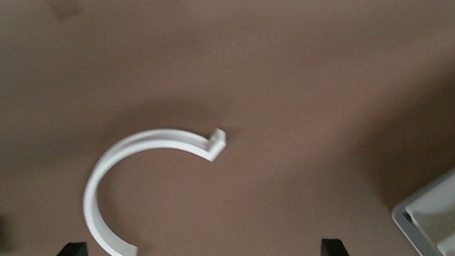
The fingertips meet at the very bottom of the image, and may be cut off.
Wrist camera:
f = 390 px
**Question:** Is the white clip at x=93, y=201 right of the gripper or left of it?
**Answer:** left

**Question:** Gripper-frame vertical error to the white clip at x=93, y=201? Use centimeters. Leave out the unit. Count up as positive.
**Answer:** -6.3

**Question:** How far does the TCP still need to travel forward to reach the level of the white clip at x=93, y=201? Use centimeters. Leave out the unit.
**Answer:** 23.1

